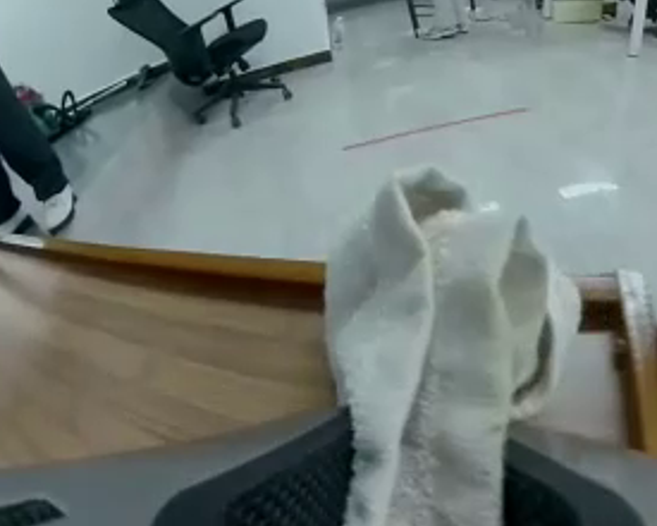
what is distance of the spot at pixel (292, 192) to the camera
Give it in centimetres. 149 centimeters
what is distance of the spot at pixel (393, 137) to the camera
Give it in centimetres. 156 centimeters
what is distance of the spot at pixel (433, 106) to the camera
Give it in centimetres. 167 centimeters
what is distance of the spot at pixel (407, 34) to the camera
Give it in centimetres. 269 centimeters
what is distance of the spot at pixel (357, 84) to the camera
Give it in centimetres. 211 centimeters
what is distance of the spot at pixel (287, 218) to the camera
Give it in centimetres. 138 centimeters
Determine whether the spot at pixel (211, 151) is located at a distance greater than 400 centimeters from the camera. no
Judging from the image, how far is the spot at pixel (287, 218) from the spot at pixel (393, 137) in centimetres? 62 centimeters
